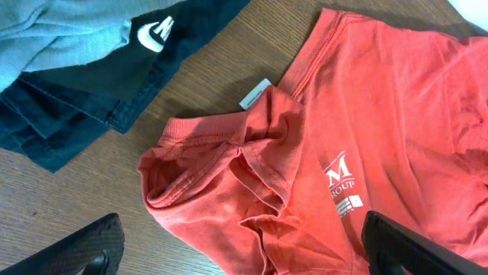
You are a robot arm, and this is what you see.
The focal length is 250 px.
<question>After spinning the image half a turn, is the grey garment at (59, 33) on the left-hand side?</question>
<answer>no</answer>
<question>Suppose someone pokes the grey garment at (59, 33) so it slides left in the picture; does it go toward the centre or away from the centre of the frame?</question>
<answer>away from the centre</answer>
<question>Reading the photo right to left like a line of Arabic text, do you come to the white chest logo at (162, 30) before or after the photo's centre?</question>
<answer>after</answer>
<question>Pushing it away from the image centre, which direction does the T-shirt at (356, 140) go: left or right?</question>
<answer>right</answer>
